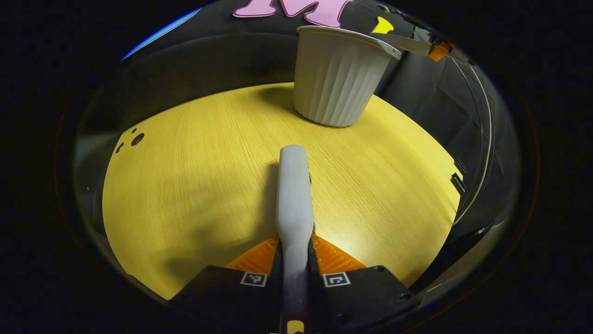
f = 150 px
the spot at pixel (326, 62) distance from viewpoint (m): 0.161
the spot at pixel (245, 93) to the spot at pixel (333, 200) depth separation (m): 0.143
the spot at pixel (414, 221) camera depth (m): 0.165
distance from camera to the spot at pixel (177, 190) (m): 0.157
